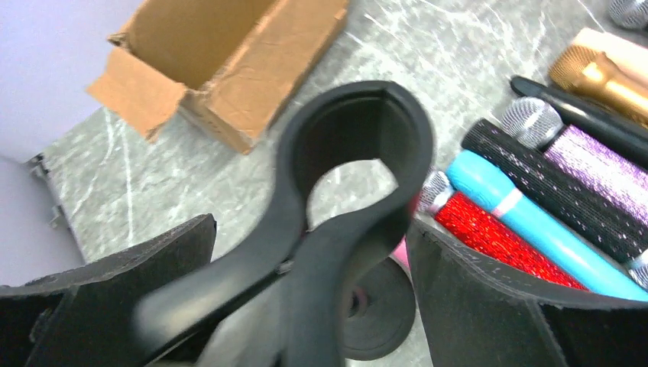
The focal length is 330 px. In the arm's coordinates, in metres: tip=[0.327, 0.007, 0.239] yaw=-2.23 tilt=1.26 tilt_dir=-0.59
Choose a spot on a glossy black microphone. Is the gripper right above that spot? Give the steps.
Glossy black microphone: at (620, 134)
Spot straight below the gripper: (358, 276)
Offset right in the picture ≈ 0.270 m
Offset up in the picture ≈ 0.135 m
Picture right, in the arm's axes = (cos(yaw), sin(yaw)) = (cos(-2.23), sin(-2.23)) = (-0.612, -0.790)
Picture up, in the arm's axes = (-sin(yaw), cos(yaw)) = (0.790, -0.612)
Move = offset right * picture right + offset up * picture up = 0.270 * (-0.612, -0.790) + 0.135 * (0.790, -0.612) = (-0.059, -0.296) m
New position = tip + move = (0.327, 0.007) + (-0.059, -0.296) = (0.268, -0.289) m
Length of the move = sqrt((-0.059)^2 + (-0.296)^2) = 0.302 m
Lined up (within 0.02 m)? 0.302 >= 0.02, so no
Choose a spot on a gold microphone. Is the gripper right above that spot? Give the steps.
Gold microphone: at (584, 72)
Spot straight below the gripper: (358, 276)
Offset right in the picture ≈ 0.251 m
Offset up in the picture ≈ 0.206 m
Picture right, in the arm's axes = (cos(yaw), sin(yaw)) = (cos(-2.23), sin(-2.23)) = (-0.612, -0.790)
Picture up, in the arm's axes = (-sin(yaw), cos(yaw)) = (0.790, -0.612)
Move = offset right * picture right + offset up * picture up = 0.251 * (-0.612, -0.790) + 0.206 * (0.790, -0.612) = (0.009, -0.324) m
New position = tip + move = (0.327, 0.007) + (0.009, -0.324) = (0.336, -0.317) m
Length of the move = sqrt(0.009^2 + (-0.324)^2) = 0.324 m
Lined up (within 0.02 m)? 0.324 >= 0.02, so no
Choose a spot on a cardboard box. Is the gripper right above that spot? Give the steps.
Cardboard box: at (217, 57)
Spot straight below the gripper: (358, 276)
Offset right in the picture ≈ -0.191 m
Offset up in the picture ≈ 0.300 m
Picture right, in the arm's axes = (cos(yaw), sin(yaw)) = (cos(-2.23), sin(-2.23)) = (-0.612, -0.790)
Picture up, in the arm's axes = (-sin(yaw), cos(yaw)) = (0.790, -0.612)
Move = offset right * picture right + offset up * picture up = -0.191 * (-0.612, -0.790) + 0.300 * (0.790, -0.612) = (0.354, -0.033) m
New position = tip + move = (0.327, 0.007) + (0.354, -0.033) = (0.681, -0.026) m
Length of the move = sqrt(0.354^2 + (-0.033)^2) = 0.356 m
Lined up (within 0.02 m)? 0.356 >= 0.02, so no
